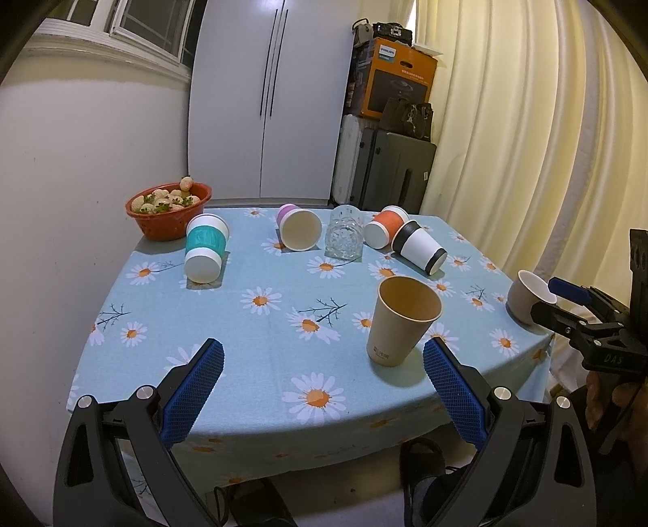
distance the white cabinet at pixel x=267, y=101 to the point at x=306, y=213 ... 1342 millimetres
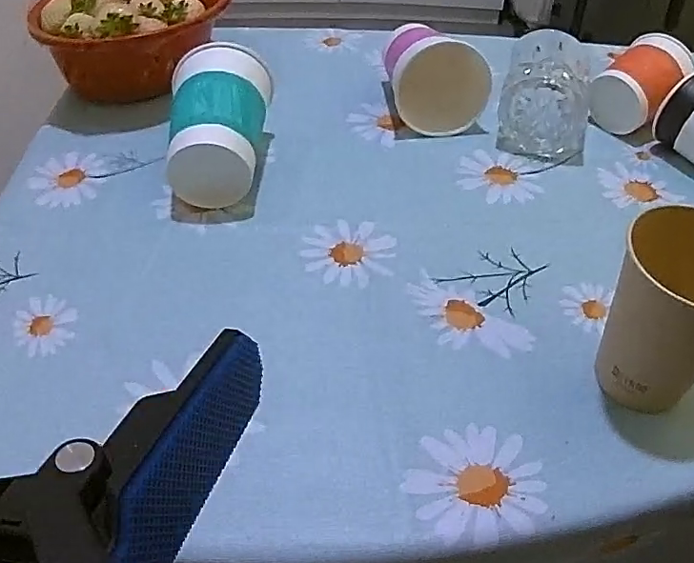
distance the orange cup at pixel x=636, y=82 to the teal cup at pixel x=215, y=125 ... 321 millimetres
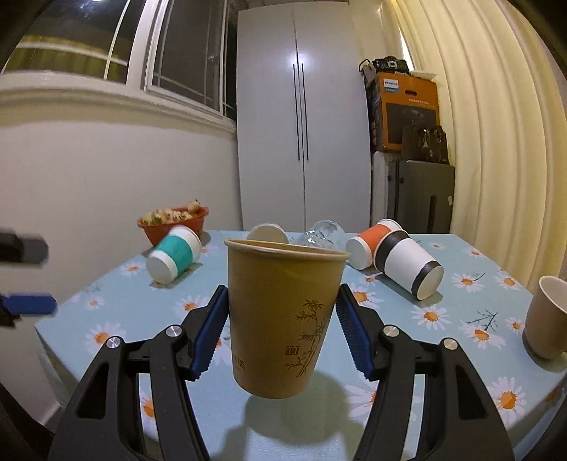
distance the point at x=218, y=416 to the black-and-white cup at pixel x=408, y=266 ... 268 millimetres
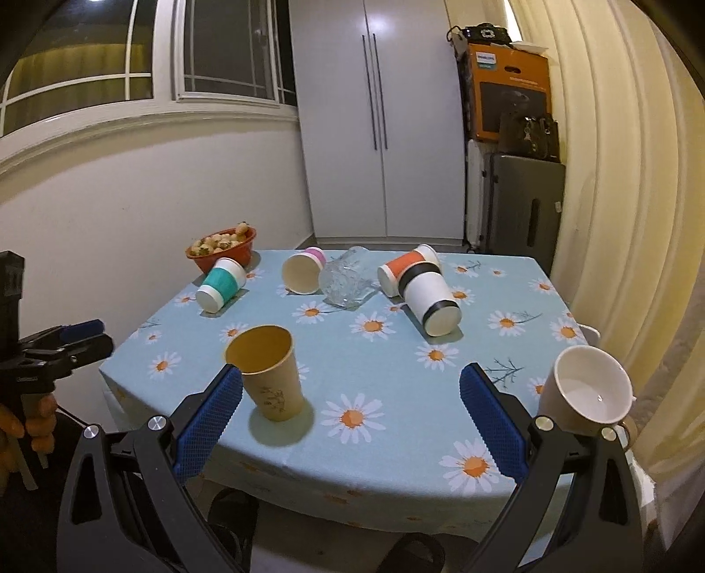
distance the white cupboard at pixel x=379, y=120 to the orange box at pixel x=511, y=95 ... 797 millimetres
